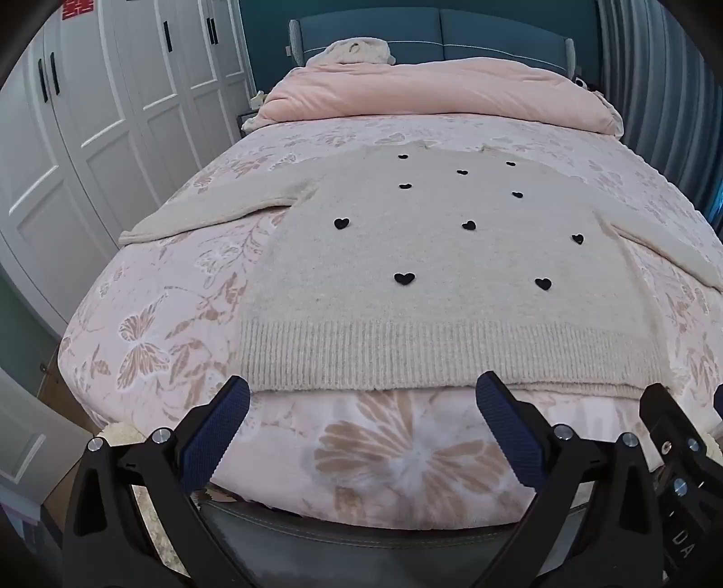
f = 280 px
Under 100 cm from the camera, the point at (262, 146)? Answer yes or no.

Yes

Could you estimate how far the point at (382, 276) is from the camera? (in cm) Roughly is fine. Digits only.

28

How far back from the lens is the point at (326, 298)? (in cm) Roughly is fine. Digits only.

27

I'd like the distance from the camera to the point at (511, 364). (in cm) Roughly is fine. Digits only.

20

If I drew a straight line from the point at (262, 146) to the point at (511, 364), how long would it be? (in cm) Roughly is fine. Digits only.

82

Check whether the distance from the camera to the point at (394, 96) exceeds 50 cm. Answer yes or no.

Yes

